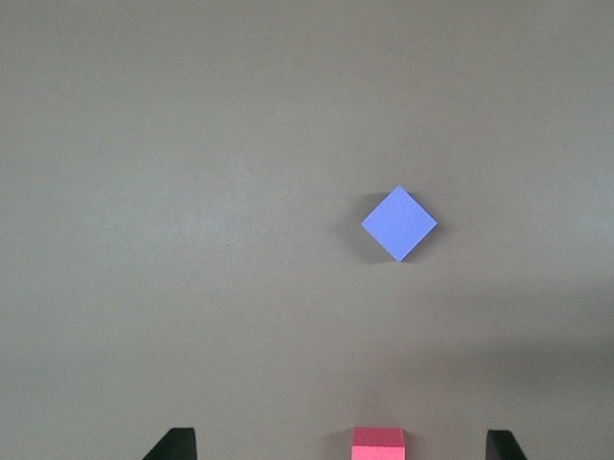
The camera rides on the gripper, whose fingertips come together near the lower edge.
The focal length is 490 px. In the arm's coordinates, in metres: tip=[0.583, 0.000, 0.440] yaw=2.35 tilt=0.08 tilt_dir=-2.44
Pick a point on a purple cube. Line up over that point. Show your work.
Purple cube: pixel (397, 223)
Going straight down, the gripper lands at: (362, 321)
Gap right in the picture ~ 0.042 m
Gap up in the picture ~ 0.113 m
Picture right, in the arm's axes = (cos(yaw), sin(yaw)) = (cos(2.35), sin(2.35)) = (-0.703, 0.711)
Picture up, in the arm's axes = (-sin(yaw), cos(yaw)) = (-0.711, -0.703)
Move = gap right * picture right + gap up * picture up = 0.042 * (-0.703, 0.711) + 0.113 * (-0.711, -0.703) = (-0.110, -0.050) m
New position = tip + move = (0.583, 0.000) + (-0.110, -0.050) = (0.473, -0.050) m
Length of the move = sqrt((-0.110)**2 + (-0.050)**2) = 0.121 m
Lined up to begin with (within 0.02 m)? 0.121 >= 0.02, so no
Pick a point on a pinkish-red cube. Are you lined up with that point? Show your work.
Pinkish-red cube: pixel (377, 447)
Going straight down, the gripper lands at: (362, 321)
Gap right in the picture ~ 0.016 m
Gap up in the picture ~ -0.138 m
Picture right, in the arm's axes = (cos(yaw), sin(yaw)) = (cos(2.35), sin(2.35)) = (-0.703, 0.711)
Picture up, in the arm's axes = (-sin(yaw), cos(yaw)) = (-0.711, -0.703)
Move = gap right * picture right + gap up * picture up = 0.016 * (-0.703, 0.711) + (-0.138) * (-0.711, -0.703) = (0.087, 0.108) m
New position = tip + move = (0.583, 0.000) + (0.087, 0.108) = (0.670, 0.108) m
Length of the move = sqrt(0.087**2 + 0.108**2) = 0.139 m
Lined up (within 0.02 m)? 0.139 >= 0.02, so no
